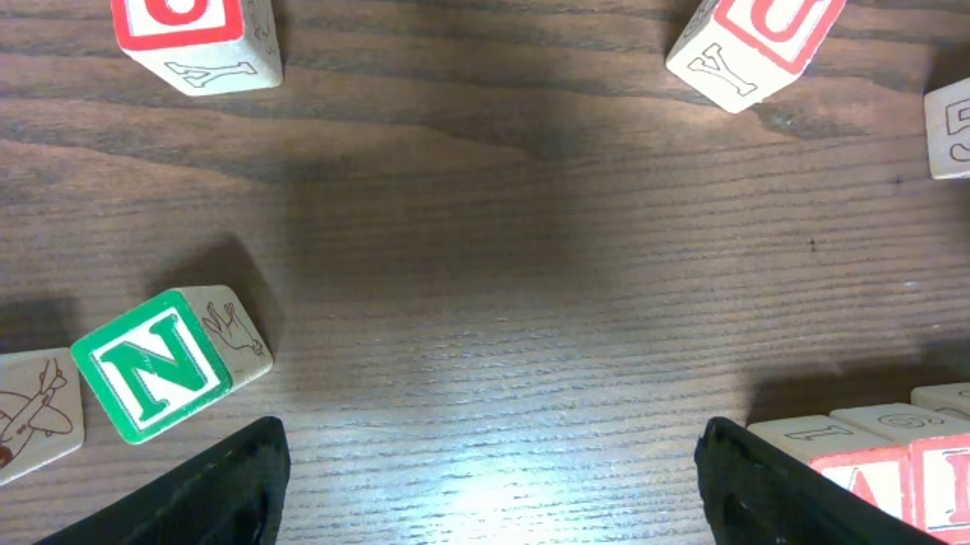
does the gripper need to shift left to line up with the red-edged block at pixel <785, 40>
No.
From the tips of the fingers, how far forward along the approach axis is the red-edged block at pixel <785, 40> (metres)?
That'd be 0.077 metres.
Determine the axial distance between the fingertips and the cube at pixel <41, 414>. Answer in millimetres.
30 millimetres along the approach axis.
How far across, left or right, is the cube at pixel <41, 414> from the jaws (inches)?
Around 4.7 inches to the left.
